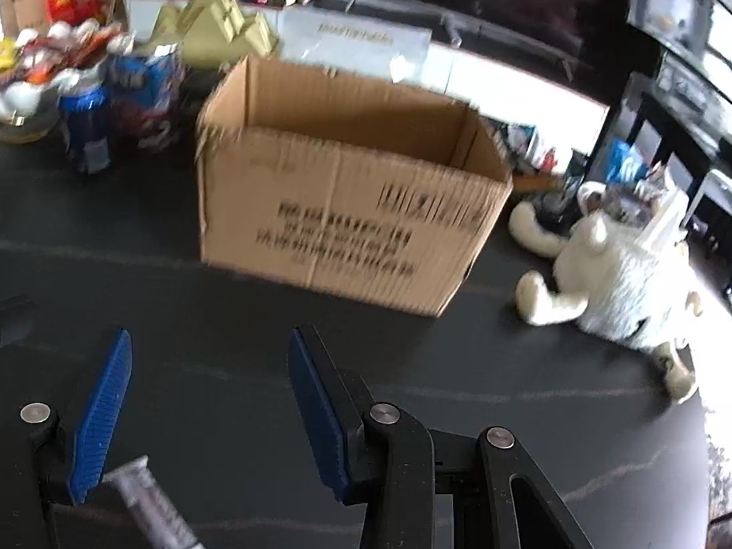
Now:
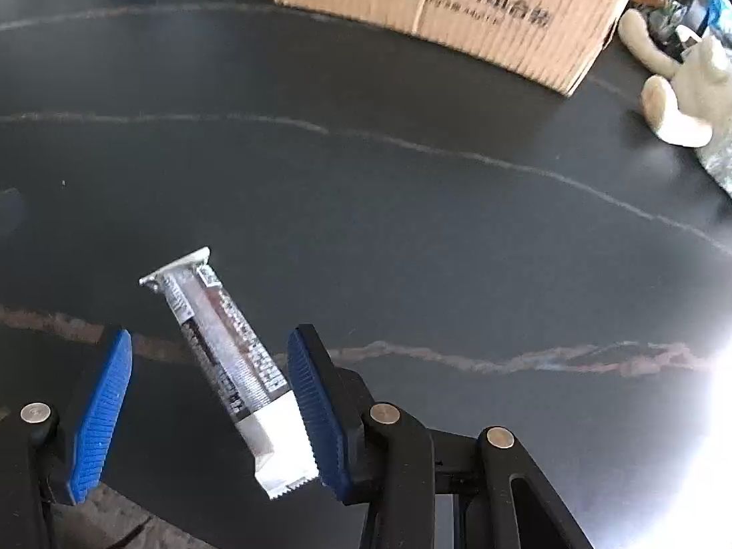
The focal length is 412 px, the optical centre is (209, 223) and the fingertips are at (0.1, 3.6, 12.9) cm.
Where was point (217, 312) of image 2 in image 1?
[152, 500]
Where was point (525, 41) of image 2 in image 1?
[396, 286]
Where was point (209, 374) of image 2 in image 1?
[147, 534]
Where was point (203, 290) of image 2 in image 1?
[143, 487]
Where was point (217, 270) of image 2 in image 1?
[152, 472]
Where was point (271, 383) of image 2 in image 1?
[187, 540]
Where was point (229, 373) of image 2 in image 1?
[159, 534]
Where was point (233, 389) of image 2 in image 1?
[162, 544]
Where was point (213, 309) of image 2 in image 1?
[150, 498]
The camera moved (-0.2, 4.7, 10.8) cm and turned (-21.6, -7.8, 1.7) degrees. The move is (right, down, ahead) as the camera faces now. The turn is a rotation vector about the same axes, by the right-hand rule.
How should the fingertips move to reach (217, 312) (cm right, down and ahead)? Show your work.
Same point in image 1: (152, 500)
Lens distortion: too large to triangulate
Depth ≈ 15.8 cm
Right of the camera = (x - centre x) × depth / focal length = (217 - 209) × 15.8 / 412 = 0.3 cm
Down from the camera = (y - centre y) × depth / focal length = (312 - 223) × 15.8 / 412 = 3.4 cm
From the fingertips = (right, down, depth) - fingertips = (0.3, 3.4, 15.8) - (0.1, 3.6, 12.9) = (0.2, -0.2, 2.9) cm
Is that point where the fingertips would close? no
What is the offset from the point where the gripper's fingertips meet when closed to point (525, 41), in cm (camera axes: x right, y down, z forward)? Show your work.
Same point in image 1: (396, 286)
Lens distortion: too large to triangulate
Depth ≈ 18.7 cm
Right of the camera ≈ 20.3 cm
Down from the camera ≈ -11.7 cm
From the fingertips = (right, down, depth) - fingertips = (20.3, -11.7, 18.7) - (0.1, 3.6, 12.9) = (20.2, -15.3, 5.8) cm
Is that point where the fingertips would close? no
